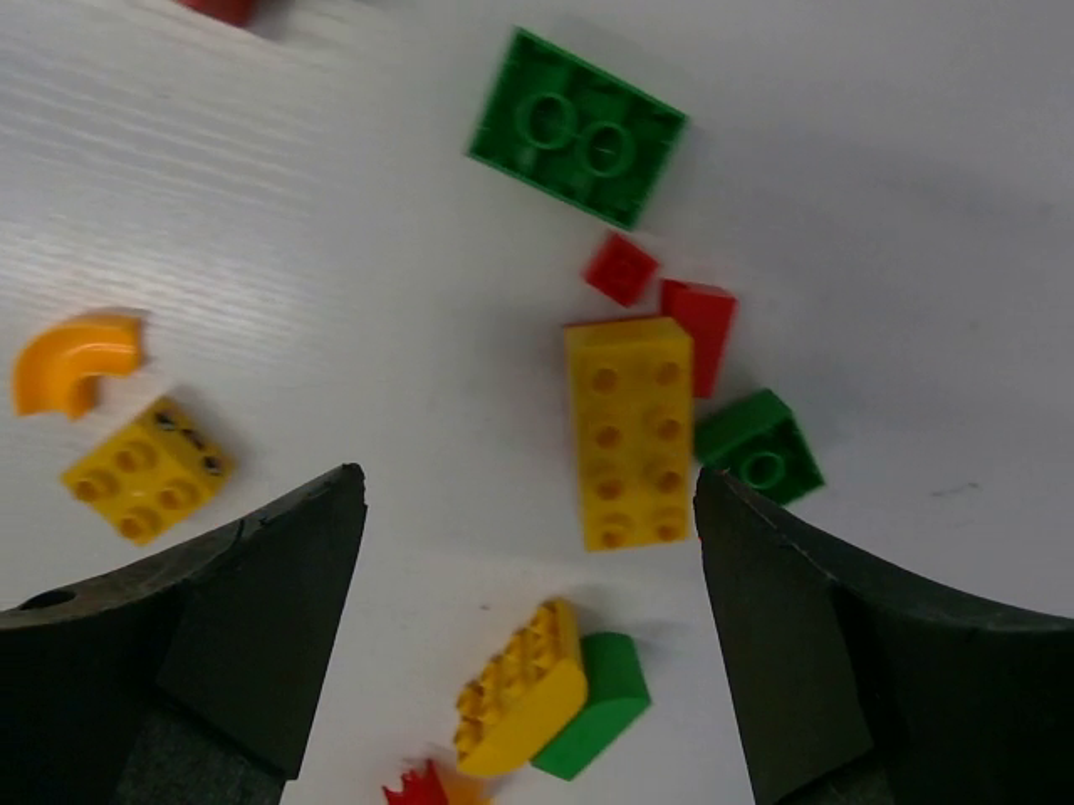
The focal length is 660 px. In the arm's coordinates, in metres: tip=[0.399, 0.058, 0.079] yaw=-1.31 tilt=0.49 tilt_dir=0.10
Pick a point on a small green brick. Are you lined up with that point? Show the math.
Small green brick: pixel (757, 448)
Spot straight below the gripper: (517, 379)
Gap right in the image ~ 0.073 m
Gap up in the image ~ -0.017 m
Image right, in the arm's axes = (cos(yaw), sin(yaw)) = (cos(-1.31), sin(-1.31)) = (0.258, -0.966)
Image up, in the arm's axes = (-sin(yaw), cos(yaw)) = (0.966, 0.258)
Move = gap right * image right + gap up * image up = 0.073 * (0.258, -0.966) + (-0.017) * (0.966, 0.258) = (0.002, -0.075) m
New position = tip + move = (0.399, 0.058) + (0.002, -0.075) = (0.401, -0.017) m
Distance to move = sqrt(0.002**2 + (-0.075)**2) = 0.075 m
Lined up (within 0.02 m)? 0.075 >= 0.02, so no
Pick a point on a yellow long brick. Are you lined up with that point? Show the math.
Yellow long brick: pixel (628, 430)
Spot straight below the gripper: (517, 379)
Gap right in the image ~ 0.029 m
Gap up in the image ~ -0.001 m
Image right, in the arm's axes = (cos(yaw), sin(yaw)) = (cos(-1.31), sin(-1.31)) = (0.258, -0.966)
Image up, in the arm's axes = (-sin(yaw), cos(yaw)) = (0.966, 0.258)
Move = gap right * image right + gap up * image up = 0.029 * (0.258, -0.966) + (-0.001) * (0.966, 0.258) = (0.007, -0.028) m
New position = tip + move = (0.399, 0.058) + (0.007, -0.028) = (0.406, 0.030) m
Distance to move = sqrt(0.007**2 + (-0.028)**2) = 0.029 m
Lined up (within 0.02 m)? 0.029 >= 0.02, so no
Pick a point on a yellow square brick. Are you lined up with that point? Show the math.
Yellow square brick: pixel (148, 470)
Spot straight below the gripper: (517, 379)
Gap right in the image ~ -0.109 m
Gap up in the image ~ -0.017 m
Image right, in the arm's axes = (cos(yaw), sin(yaw)) = (cos(-1.31), sin(-1.31)) = (0.258, -0.966)
Image up, in the arm's axes = (-sin(yaw), cos(yaw)) = (0.966, 0.258)
Move = gap right * image right + gap up * image up = -0.109 * (0.258, -0.966) + (-0.017) * (0.966, 0.258) = (-0.045, 0.101) m
New position = tip + move = (0.399, 0.058) + (-0.045, 0.101) = (0.354, 0.159) m
Distance to move = sqrt((-0.045)**2 + 0.101**2) = 0.111 m
Lined up (within 0.02 m)? 0.111 >= 0.02, so no
